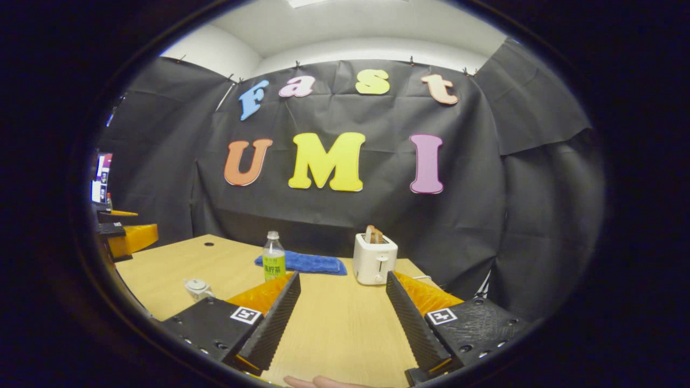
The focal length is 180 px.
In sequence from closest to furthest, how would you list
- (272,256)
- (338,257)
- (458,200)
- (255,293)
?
(255,293), (272,256), (458,200), (338,257)

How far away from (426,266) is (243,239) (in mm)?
967

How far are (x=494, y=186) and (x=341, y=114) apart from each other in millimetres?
856

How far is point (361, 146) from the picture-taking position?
75.7 cm

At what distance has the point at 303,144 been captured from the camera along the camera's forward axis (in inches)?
31.85

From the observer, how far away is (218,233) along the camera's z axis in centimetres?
86.1

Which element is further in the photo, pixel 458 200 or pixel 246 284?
pixel 458 200

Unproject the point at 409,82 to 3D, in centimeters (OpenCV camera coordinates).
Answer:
(37.7, -78.9, 75.6)

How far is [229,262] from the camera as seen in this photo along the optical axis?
531mm

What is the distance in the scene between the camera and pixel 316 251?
0.779 m

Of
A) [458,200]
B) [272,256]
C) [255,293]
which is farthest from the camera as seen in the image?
[458,200]

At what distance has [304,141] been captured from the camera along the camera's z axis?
0.810 metres

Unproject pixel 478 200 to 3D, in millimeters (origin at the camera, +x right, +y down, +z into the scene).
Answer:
(571, 9, 587)

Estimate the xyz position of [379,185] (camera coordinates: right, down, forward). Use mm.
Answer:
(138, -61, 725)

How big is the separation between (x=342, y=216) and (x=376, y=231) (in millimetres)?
207

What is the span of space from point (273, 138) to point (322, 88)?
18.37 inches

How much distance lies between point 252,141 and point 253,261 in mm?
757

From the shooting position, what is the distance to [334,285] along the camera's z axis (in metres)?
0.498

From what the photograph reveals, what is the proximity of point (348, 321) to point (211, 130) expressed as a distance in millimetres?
1569

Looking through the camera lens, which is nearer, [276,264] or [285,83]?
[276,264]

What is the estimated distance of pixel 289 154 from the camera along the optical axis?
821 millimetres

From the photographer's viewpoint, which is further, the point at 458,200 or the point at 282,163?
the point at 282,163

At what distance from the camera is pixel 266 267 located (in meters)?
0.374
